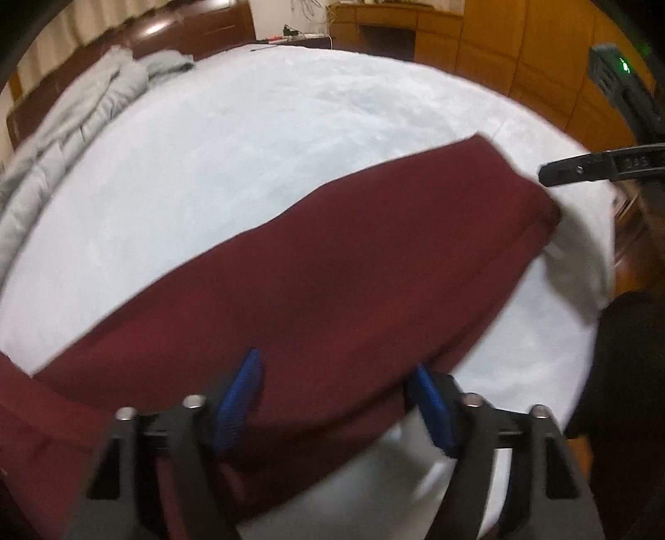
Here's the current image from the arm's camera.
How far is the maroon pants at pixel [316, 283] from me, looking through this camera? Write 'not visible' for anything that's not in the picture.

The maroon pants at pixel [316, 283] sits about 15.5 cm away.

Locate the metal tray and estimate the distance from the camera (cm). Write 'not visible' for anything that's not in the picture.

not visible

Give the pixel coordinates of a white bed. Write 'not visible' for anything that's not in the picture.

[258, 137]

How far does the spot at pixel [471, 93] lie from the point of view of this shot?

Approximately 36.2 cm.

